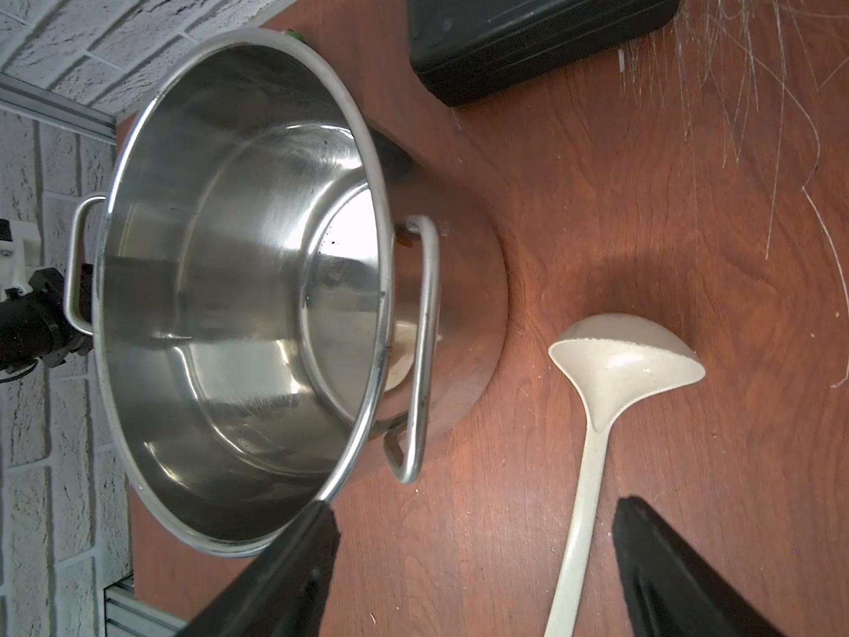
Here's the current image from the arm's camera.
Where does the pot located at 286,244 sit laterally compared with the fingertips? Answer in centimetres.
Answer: Maybe 19.1 centimetres left.
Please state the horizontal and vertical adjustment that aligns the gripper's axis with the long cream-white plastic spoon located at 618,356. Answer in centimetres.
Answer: Move 8.4 centimetres right and 3.1 centimetres down.
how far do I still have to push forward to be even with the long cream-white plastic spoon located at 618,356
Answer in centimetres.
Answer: Around 12.5 centimetres forward.
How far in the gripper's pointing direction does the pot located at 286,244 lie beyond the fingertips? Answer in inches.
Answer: That'd be 11.1 inches.
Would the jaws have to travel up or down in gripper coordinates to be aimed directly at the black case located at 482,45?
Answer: The gripper should go up.
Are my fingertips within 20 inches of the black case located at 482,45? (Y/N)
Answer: Y
